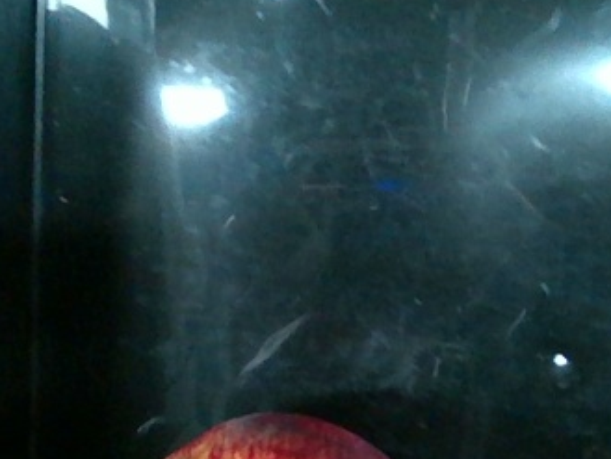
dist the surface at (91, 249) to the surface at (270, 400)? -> 2.6 inches
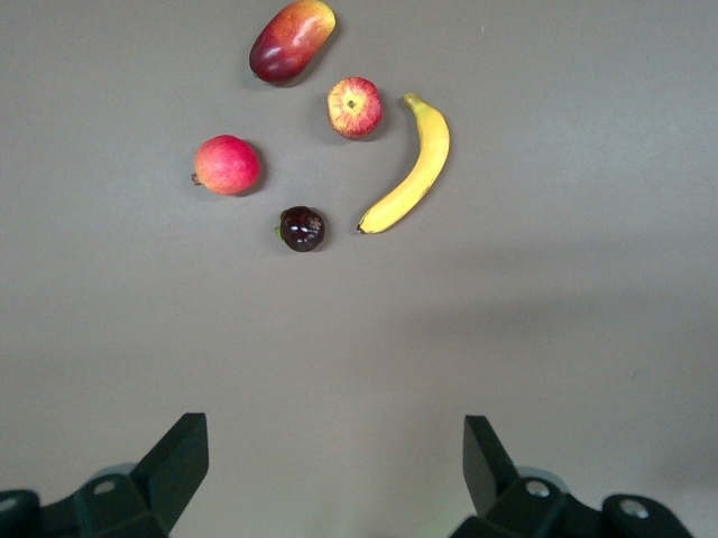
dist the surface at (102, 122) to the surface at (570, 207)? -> 25.8 inches
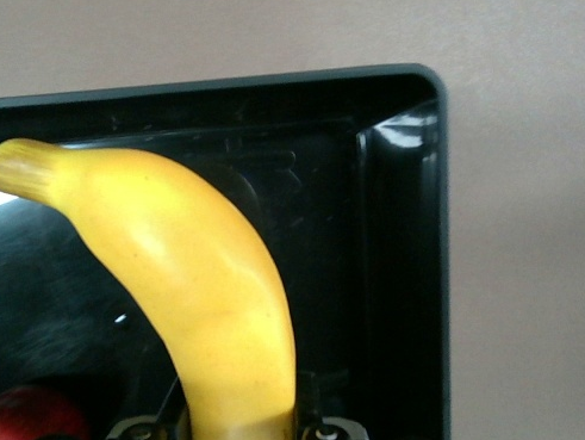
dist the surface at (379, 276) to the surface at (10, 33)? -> 9.7 inches
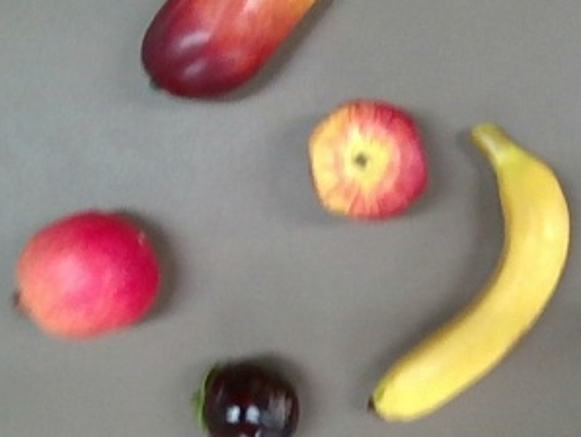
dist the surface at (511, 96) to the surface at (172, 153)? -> 8.6 inches
